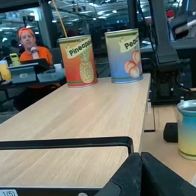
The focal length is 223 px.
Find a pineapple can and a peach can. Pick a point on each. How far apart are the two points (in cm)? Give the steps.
Pineapple can: at (79, 59), depth ≈ 44.8 cm
Peach can: at (124, 55), depth ≈ 42.8 cm
Gap across the image ≈ 8.9 cm
Depth gap = 44.8 - 42.8 = 2.0 cm
Straight-line distance = √(gap across the image² + depth gap²) = √(8.9² + 2.0²) = 9.1 cm
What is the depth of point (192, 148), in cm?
42.2
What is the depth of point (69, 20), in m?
3.33
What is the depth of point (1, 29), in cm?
330.4
